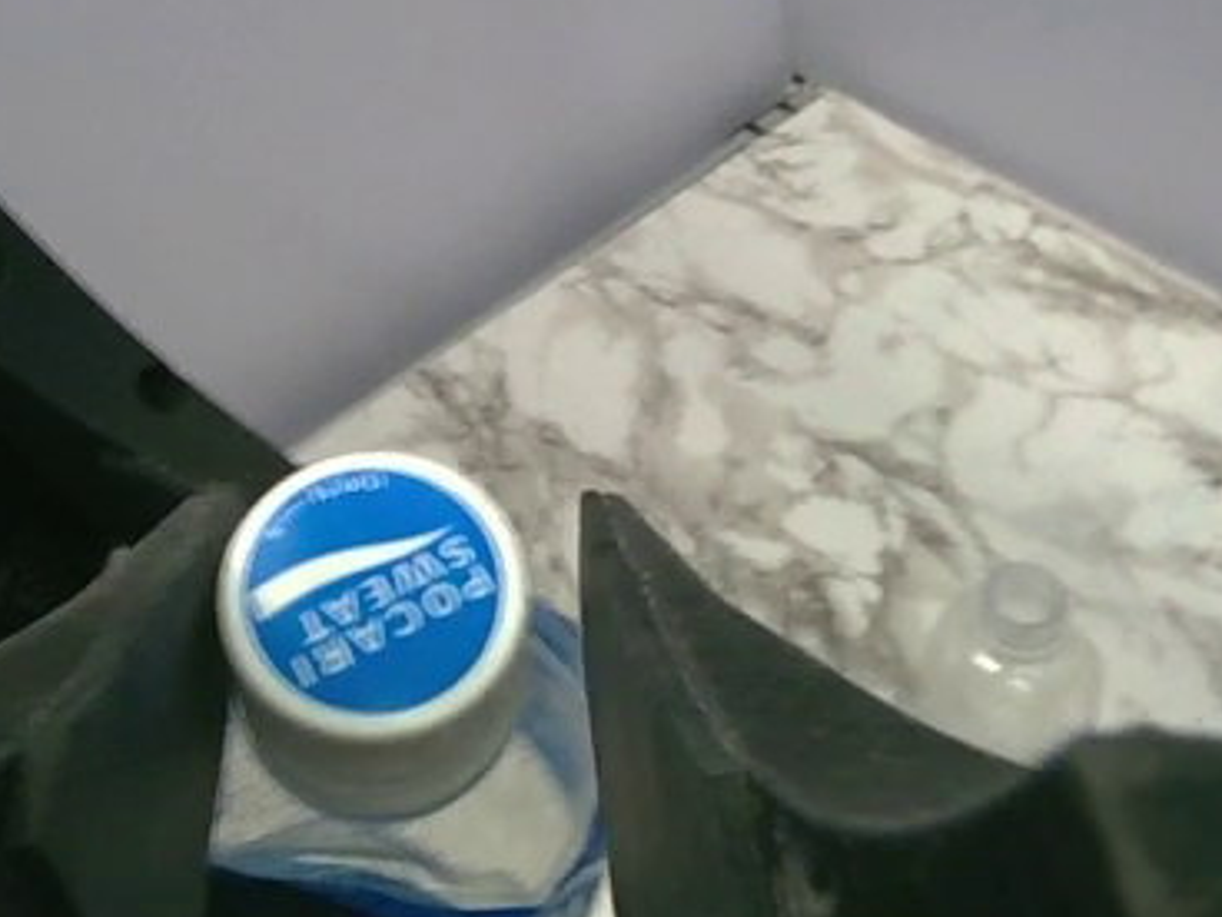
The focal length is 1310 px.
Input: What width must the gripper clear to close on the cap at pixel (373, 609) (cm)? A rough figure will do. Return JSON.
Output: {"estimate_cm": 3}
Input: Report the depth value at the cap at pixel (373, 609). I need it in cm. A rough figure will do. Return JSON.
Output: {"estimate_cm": 12}
